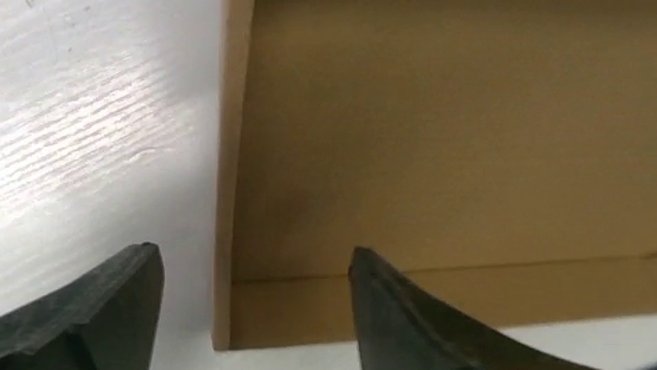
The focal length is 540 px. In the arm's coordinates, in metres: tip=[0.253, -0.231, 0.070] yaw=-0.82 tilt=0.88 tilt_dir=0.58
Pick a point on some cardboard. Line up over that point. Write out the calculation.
Cardboard: at (496, 128)
Spot straight below the gripper: (229, 232)
Offset right in the picture ~ 0.078 m
Offset up in the picture ~ 0.037 m
Picture right, in the arm's axes = (cos(yaw), sin(yaw)) = (cos(-0.82), sin(-0.82)) = (0.682, -0.731)
Picture up, in the arm's axes = (-sin(yaw), cos(yaw)) = (0.731, 0.682)
Move = offset right * picture right + offset up * picture up = 0.078 * (0.682, -0.731) + 0.037 * (0.731, 0.682) = (0.080, -0.032) m
Target = tip + move = (0.253, -0.231) + (0.080, -0.032) = (0.333, -0.263) m
Length of the move = sqrt(0.080**2 + (-0.032)**2) = 0.086 m
Lined up before moving (within 0.02 m)? 0.086 >= 0.02, so no
